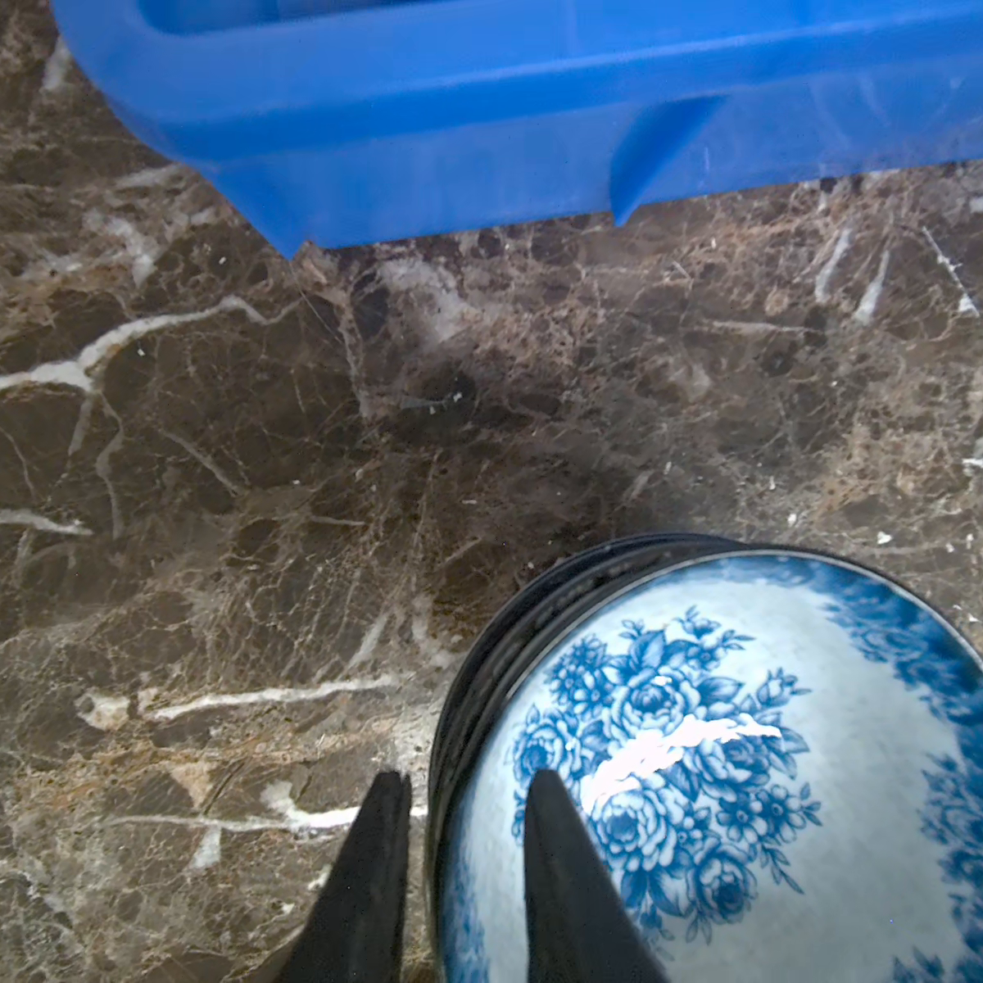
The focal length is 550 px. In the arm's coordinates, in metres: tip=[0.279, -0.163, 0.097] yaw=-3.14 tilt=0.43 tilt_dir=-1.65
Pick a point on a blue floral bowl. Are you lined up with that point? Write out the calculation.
Blue floral bowl: at (749, 766)
Going straight down, the gripper lands at: (459, 795)
Gap right in the picture ≈ 0.077 m
Gap up in the picture ≈ -0.017 m (as if seen from straight overhead; perspective puts the point's pixel above the landing spot)
Picture right, in the arm's axes = (cos(yaw), sin(yaw)) = (cos(-3.14), sin(-3.14)) = (-1.000, -0.002)
Picture up, in the arm's axes = (-sin(yaw), cos(yaw)) = (0.002, -1.000)
Move = gap right · picture right + gap up · picture up = 0.077 · (-1.000, -0.002) + (-0.017) · (0.002, -1.000) = (-0.077, 0.017) m
New position = tip + move = (0.279, -0.163) + (-0.077, 0.017) = (0.202, -0.146) m
Distance to move = √((-0.077)² + 0.017²) = 0.079 m
Lined up (within 0.02 m)? 0.079 ≥ 0.02, so no
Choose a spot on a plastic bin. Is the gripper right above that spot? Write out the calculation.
Plastic bin: at (451, 111)
Going straight down, the gripper lands at: (459, 795)
Gap right in the picture ≈ -0.001 m
Gap up in the picture ≈ 0.106 m
Picture right, in the arm's axes = (cos(yaw), sin(yaw)) = (cos(-3.14), sin(-3.14)) = (-1.000, -0.002)
Picture up, in the arm's axes = (-sin(yaw), cos(yaw)) = (0.002, -1.000)
Move = gap right · picture right + gap up · picture up = -0.001 · (-1.000, -0.002) + 0.106 · (0.002, -1.000) = (0.001, -0.106) m
New position = tip + move = (0.279, -0.163) + (0.001, -0.106) = (0.280, -0.269) m
Distance to move = √(0.001² + (-0.106)²) = 0.106 m
Lined up (within 0.02 m)? 0.106 ≥ 0.02, so no
